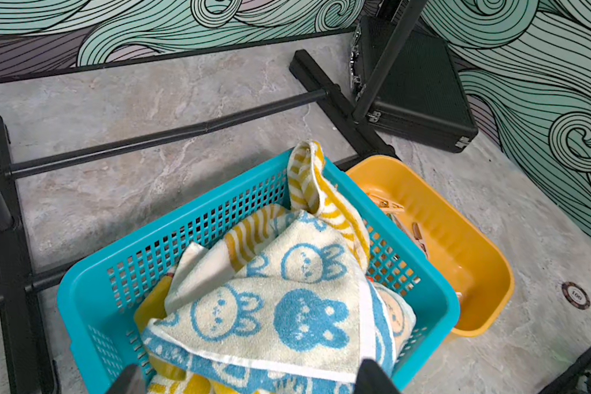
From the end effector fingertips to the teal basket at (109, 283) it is 14 in.
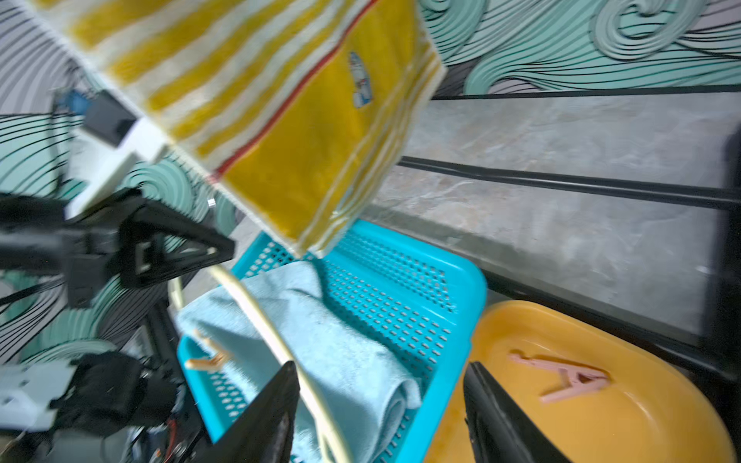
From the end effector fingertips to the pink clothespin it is 10 in.
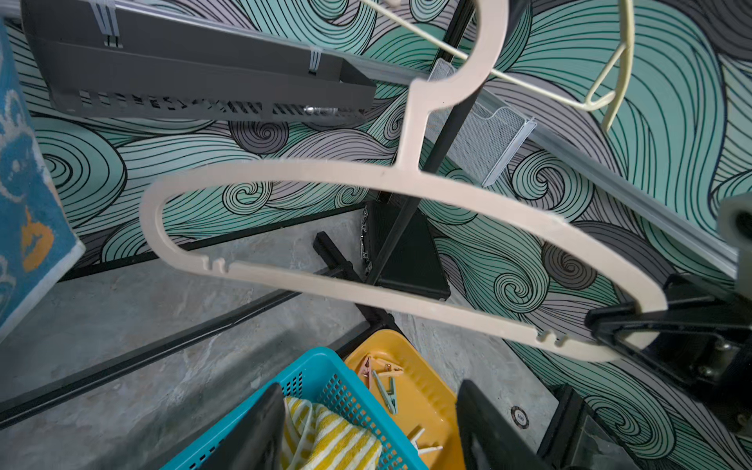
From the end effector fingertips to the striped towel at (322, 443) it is 11 in.
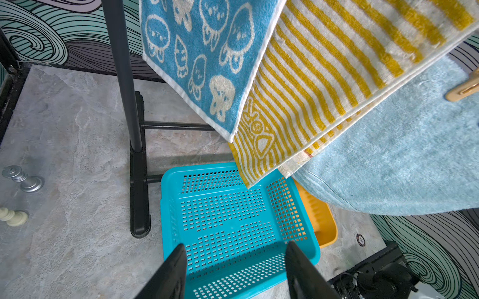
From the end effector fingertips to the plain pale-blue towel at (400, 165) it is 10 in.
